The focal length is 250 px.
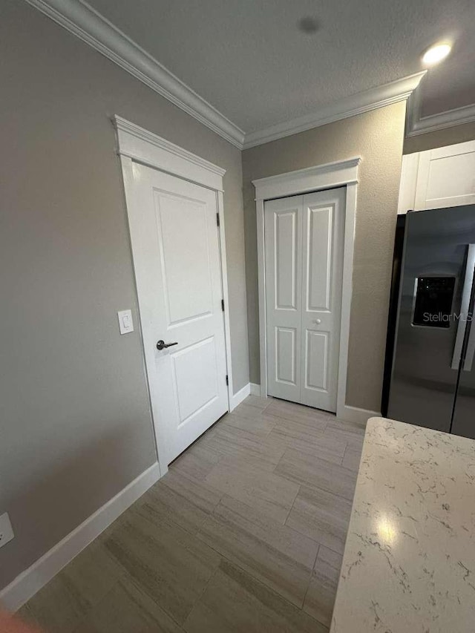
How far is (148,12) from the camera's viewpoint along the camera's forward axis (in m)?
1.12

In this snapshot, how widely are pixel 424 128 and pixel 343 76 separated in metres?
1.16

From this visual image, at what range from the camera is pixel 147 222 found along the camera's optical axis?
1509mm

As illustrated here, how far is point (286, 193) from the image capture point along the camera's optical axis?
2.13 meters

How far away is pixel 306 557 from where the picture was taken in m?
1.24

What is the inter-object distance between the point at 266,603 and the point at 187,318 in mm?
1548

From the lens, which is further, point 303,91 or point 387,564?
point 303,91

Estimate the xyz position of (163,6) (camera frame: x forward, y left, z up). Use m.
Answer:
(1.10, 0.33, 1.37)

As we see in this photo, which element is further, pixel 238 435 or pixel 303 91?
pixel 238 435

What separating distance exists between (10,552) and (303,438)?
181 centimetres

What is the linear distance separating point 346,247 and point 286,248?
20.1 inches

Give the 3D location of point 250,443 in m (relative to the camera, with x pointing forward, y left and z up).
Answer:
(2.03, -0.11, -1.04)

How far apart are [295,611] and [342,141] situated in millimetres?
2761

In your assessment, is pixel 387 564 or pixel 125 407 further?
pixel 125 407

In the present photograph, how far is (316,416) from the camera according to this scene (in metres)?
2.33

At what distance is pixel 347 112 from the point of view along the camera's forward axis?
5.93 feet

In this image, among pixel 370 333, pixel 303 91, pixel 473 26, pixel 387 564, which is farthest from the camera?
pixel 370 333

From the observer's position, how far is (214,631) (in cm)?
100

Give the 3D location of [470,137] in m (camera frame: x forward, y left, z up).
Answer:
(2.04, -1.91, 1.47)

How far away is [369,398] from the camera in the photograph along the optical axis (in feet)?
6.98

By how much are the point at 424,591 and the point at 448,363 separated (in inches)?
67.5

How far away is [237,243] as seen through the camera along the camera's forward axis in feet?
7.70

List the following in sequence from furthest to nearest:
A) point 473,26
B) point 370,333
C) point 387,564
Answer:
point 370,333 > point 473,26 > point 387,564
